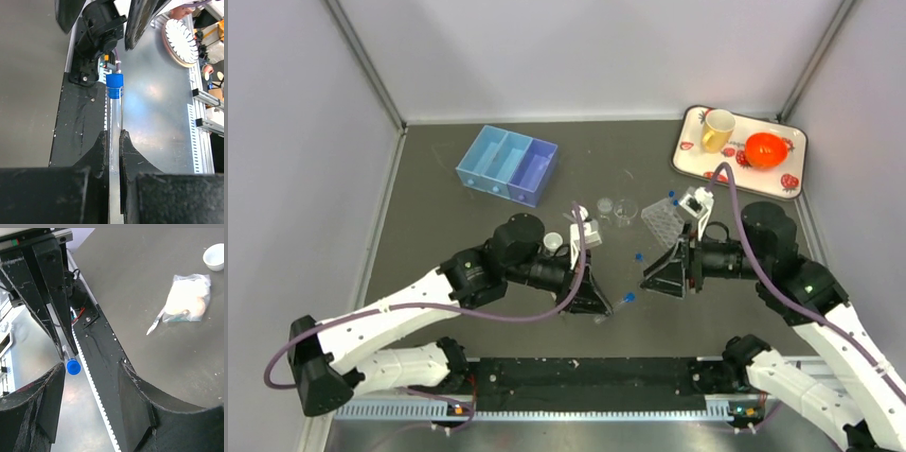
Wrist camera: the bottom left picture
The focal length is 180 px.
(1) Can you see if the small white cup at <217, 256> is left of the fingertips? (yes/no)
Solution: No
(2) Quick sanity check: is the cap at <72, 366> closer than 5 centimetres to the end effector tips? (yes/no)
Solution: Yes
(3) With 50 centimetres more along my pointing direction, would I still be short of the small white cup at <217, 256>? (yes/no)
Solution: No
